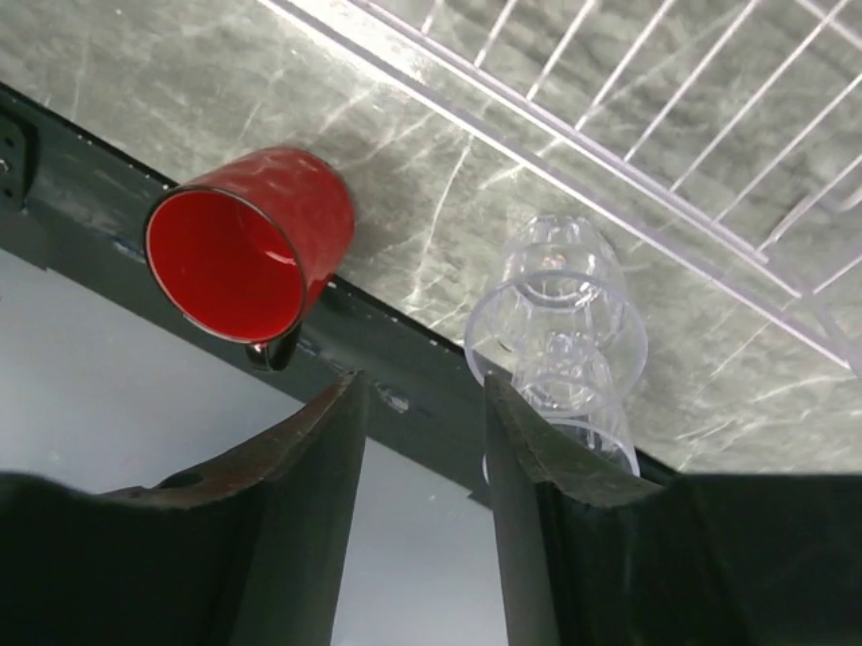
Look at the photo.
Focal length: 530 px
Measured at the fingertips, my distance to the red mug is 23.2cm.
